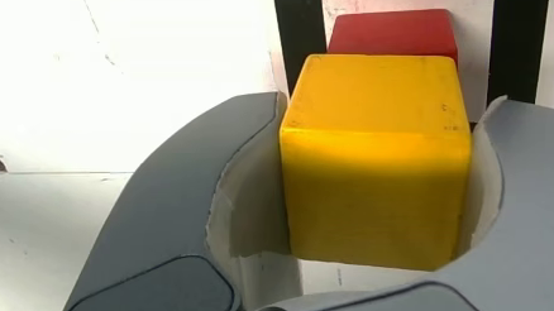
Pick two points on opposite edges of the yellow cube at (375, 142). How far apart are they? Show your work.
True size: about 5.3 cm
Edges: (371, 264), (378, 54)
Size in pixels = sqrt((378 - 371)^2 + (264 - 54)^2) = 210 px
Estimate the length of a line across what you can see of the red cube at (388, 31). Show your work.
True size: about 4.0 cm
Edges: (333, 28), (453, 35)
Size in pixels = sqrt((453 - 333)^2 + (35 - 28)^2) = 120 px
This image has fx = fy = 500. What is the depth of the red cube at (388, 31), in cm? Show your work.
Depth = focal length * true size / size in pixels = 500 * 4.0 / 120 = 16.7 cm
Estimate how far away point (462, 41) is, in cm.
18.5
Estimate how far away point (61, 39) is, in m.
0.21
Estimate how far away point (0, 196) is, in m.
0.28
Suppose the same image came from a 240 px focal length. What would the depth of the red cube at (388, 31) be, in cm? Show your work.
Depth = focal length * true size / size in pixels = 240 * 4.0 / 120 = 8.0 cm
